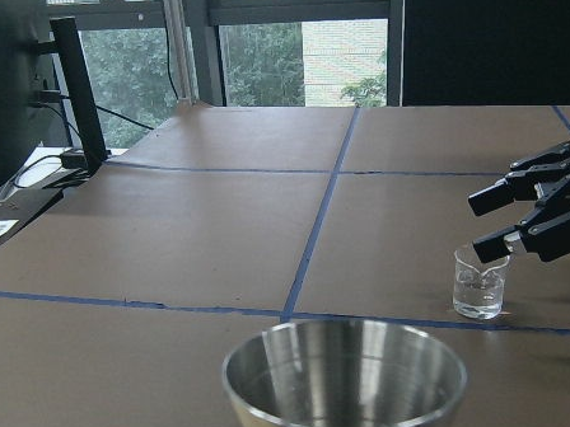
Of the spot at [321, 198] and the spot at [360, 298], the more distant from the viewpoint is the spot at [321, 198].
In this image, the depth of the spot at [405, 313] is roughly 22.8 in.
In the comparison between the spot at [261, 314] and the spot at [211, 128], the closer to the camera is the spot at [261, 314].
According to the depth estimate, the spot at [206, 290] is 25.1 in from the camera.
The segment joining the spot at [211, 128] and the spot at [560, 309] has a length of 31.6 in.
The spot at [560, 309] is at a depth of 22.3 in.
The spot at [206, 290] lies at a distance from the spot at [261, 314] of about 3.1 in.
